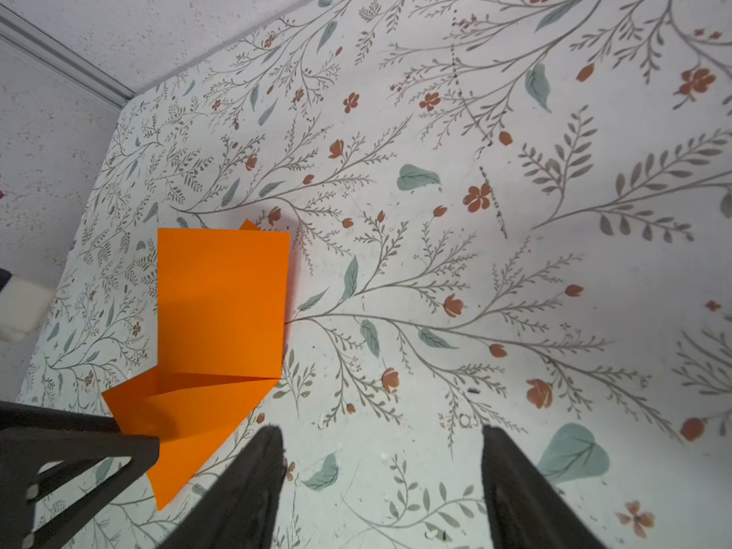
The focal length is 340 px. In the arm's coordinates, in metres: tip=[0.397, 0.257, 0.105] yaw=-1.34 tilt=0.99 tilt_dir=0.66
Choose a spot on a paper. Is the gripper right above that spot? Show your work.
Paper: at (221, 295)
Where the gripper would land: (475, 427)
Error right in the picture: about -0.160 m
Error up in the picture: about 0.077 m
Picture right, in the arm's axes = (cos(yaw), sin(yaw)) = (cos(-1.34), sin(-1.34)) = (0.229, -0.973)
Picture up, in the arm's axes = (-sin(yaw), cos(yaw)) = (0.973, 0.229)
Move = error right * picture right + error up * picture up = -0.160 * (0.229, -0.973) + 0.077 * (0.973, 0.229) = (0.038, 0.173) m
Target = tip + move = (0.397, 0.257) + (0.038, 0.173) = (0.435, 0.430) m
Distance to move = sqrt(0.038^2 + 0.173^2) = 0.177 m
Lined up (within 0.02 m)? 0.177 >= 0.02, so no
